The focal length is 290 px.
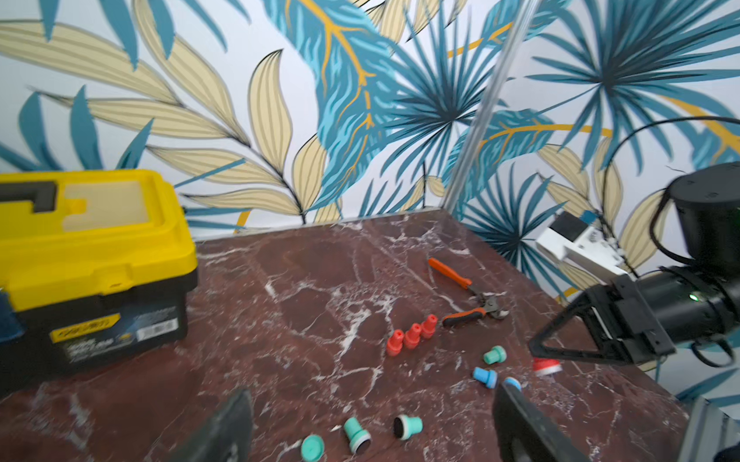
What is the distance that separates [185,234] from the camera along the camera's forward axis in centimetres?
35.7

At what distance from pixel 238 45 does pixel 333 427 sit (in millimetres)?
562

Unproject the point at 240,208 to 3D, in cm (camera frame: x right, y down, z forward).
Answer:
(-27.9, -4.6, 64.0)

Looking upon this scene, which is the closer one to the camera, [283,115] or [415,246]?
[283,115]

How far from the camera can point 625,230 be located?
670mm

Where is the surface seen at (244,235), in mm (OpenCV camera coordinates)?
(-269, 9, 639)

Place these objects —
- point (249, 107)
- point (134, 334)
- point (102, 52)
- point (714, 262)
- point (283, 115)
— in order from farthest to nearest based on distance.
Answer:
point (283, 115) → point (249, 107) → point (102, 52) → point (134, 334) → point (714, 262)

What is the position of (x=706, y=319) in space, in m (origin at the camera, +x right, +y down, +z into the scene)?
(0.281, 0.069, 0.241)

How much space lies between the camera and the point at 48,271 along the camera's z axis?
0.904 ft

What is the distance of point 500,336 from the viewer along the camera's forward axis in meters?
0.595

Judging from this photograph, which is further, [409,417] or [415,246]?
[415,246]

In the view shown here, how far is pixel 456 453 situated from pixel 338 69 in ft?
2.135

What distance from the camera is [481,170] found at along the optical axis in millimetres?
950

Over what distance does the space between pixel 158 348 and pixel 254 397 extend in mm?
148

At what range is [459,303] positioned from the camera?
2.107 ft

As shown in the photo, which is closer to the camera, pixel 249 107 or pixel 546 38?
pixel 249 107

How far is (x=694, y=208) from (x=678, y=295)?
0.073m

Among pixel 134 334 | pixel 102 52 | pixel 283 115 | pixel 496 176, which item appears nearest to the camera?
pixel 134 334

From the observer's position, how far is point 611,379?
58.2cm

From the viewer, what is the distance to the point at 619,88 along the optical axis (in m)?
0.647

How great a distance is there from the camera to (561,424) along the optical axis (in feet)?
1.550

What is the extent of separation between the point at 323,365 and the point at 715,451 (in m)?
0.701

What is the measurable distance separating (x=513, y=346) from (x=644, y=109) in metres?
0.550
